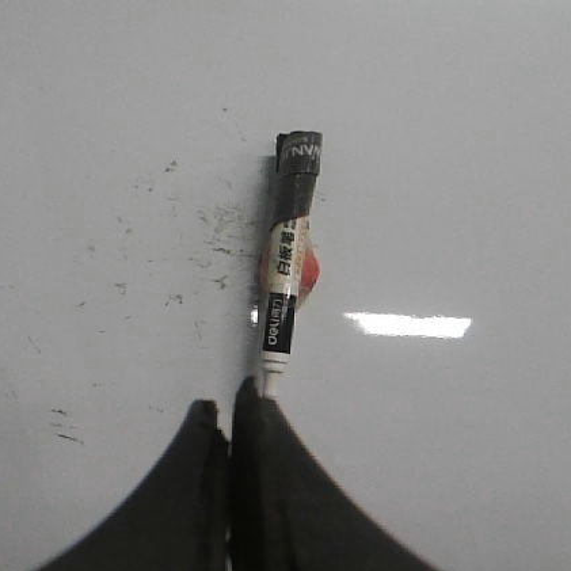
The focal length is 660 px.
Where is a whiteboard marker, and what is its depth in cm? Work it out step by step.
Pixel: (297, 149)
Endpoints: (265, 261), (303, 265)
Apparent span = sqrt((303 - 265)^2 + (265 - 261)^2) = 38 px
Real span: about 1.8 cm
Distance = focal length * real span / apparent span = 660 * 1.8 / 38 = 31.3 cm
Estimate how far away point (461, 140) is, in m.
0.351
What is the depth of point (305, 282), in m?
0.326
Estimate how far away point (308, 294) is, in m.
0.337
